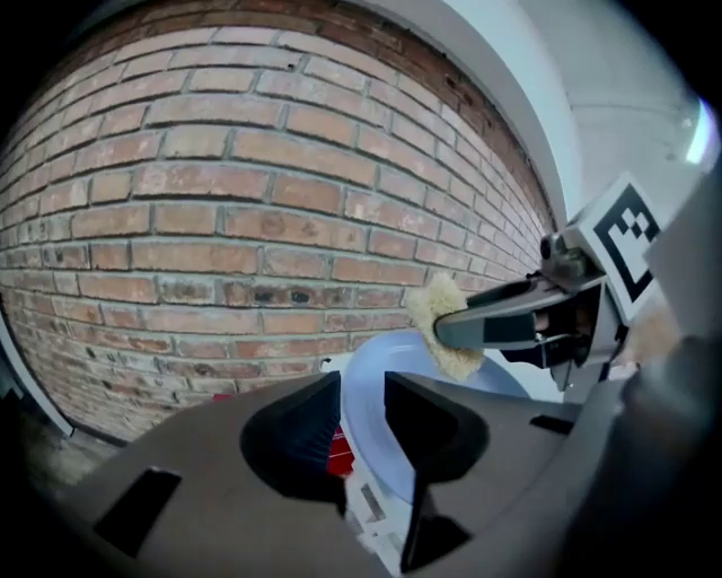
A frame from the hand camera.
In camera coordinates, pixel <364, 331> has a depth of 395 mm.
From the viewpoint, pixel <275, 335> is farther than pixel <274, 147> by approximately 112 mm.
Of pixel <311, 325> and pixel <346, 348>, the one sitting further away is pixel <346, 348>.
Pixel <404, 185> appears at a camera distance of 302 mm.
